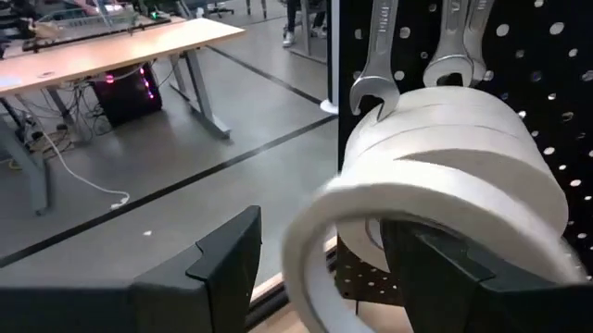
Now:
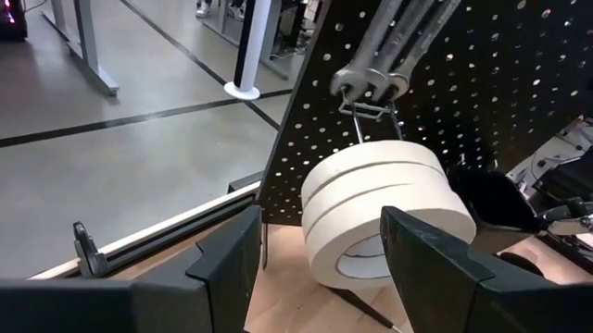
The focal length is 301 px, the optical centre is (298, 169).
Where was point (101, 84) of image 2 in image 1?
[217, 130]
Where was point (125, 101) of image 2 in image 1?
[237, 140]
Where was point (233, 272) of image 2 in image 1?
on the gripper
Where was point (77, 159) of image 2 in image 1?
[208, 200]
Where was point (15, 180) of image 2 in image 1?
[168, 225]
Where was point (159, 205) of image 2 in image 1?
[280, 233]
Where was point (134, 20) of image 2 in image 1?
[234, 67]
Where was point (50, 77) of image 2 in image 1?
[181, 133]
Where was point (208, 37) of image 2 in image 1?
[297, 63]
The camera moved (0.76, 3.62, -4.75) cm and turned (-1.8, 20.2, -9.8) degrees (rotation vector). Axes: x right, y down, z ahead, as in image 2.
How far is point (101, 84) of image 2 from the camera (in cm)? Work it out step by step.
Match in image 1: (217, 130)
Lens distortion: small
Corrected for the turn = (217, 130) rotated by (1.8, -20.2, 9.8) degrees = (96, 87)
Disparity in x = 96 - 101 = -5 px, too small to triangulate
Estimated depth ≈ 204.6 cm
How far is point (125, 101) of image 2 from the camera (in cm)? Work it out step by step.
Match in image 1: (237, 140)
Lens distortion: small
Corrected for the turn = (237, 140) rotated by (1.8, -20.2, 9.8) degrees = (121, 104)
Disparity in x = 121 - 125 = -4 px, too small to triangulate
Estimated depth ≈ 200.8 cm
